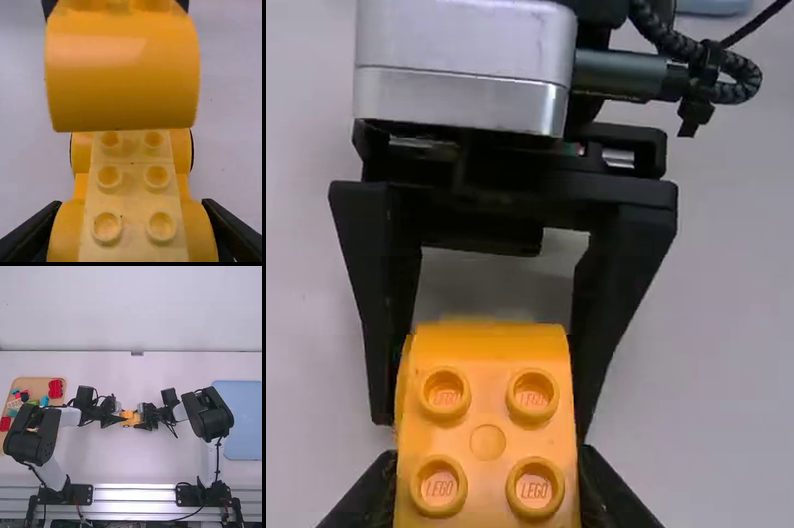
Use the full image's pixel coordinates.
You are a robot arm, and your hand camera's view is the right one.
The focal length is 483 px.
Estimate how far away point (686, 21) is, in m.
0.389
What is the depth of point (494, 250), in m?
0.199
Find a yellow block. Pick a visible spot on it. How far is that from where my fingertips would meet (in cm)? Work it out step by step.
Where the fingertips would meet: pixel (488, 474), depth ≈ 9.5 cm
Yellow block: pixel (487, 423), depth ≈ 8.8 cm
Forward = object depth − fingertip depth = 8.8 − 9.5 = -0.7 cm
Right of the fingertips ≈ 0.0 cm
Down from the fingertips ≈ -1.2 cm
Total distance = √(forward² + right² + down²) = √((-0.7)² + 0.0² + (-1.2)²) = 1.4 cm
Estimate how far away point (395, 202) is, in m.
0.151
